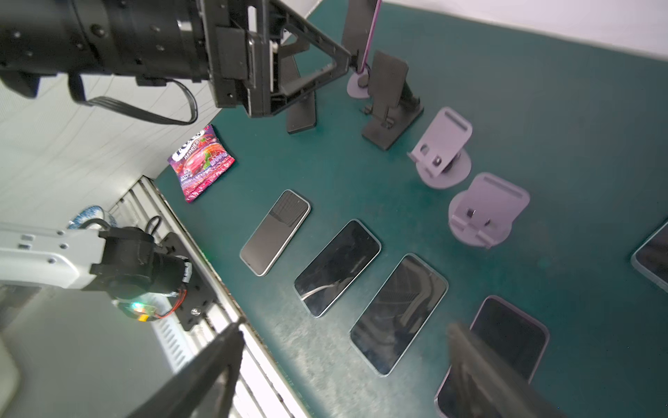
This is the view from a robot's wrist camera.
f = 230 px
[request] If the camera were level and pointing due north, would the phone stand at x=483, y=211 be toward the east or west?
[reply] East
[request] Gust hitting the purple-rimmed phone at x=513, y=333 on its outward-facing side: would it move left or right in the photo?
[reply] Left
